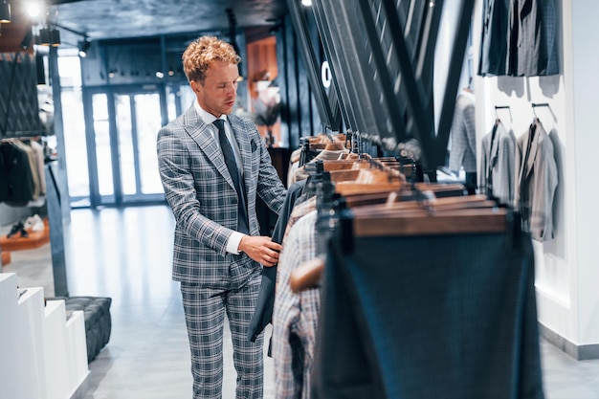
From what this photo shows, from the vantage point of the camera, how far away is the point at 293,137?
1237cm

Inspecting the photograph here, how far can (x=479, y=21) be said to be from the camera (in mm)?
5949

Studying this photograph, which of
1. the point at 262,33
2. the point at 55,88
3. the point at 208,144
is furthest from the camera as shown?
the point at 262,33

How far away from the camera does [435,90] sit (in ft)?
28.2

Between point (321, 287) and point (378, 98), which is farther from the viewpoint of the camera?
point (378, 98)

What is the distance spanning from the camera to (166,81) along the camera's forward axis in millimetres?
16266

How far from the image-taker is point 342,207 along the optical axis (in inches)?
62.7

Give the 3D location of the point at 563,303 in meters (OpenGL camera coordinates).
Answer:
(1.74, -0.69, -4.99)

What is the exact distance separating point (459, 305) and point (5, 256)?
5.07m

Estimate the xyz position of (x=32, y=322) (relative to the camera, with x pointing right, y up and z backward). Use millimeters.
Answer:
(-1251, -577, -3545)

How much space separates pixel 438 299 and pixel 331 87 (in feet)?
12.2

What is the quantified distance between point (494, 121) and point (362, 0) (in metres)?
4.57

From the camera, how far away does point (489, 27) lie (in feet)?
18.0

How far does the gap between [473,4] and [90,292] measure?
667cm

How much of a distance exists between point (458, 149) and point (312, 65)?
7.64 ft

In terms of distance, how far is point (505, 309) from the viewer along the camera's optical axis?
1.50 metres

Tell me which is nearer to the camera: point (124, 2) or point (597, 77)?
point (597, 77)

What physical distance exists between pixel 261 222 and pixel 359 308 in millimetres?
5671

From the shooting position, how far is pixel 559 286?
16.8ft

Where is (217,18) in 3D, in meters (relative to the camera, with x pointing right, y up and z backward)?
(-1.38, 3.06, -12.81)

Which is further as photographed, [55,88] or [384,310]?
[55,88]

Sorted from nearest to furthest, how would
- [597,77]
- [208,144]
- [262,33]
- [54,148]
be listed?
[208,144] < [597,77] < [54,148] < [262,33]

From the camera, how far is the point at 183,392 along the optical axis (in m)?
4.51
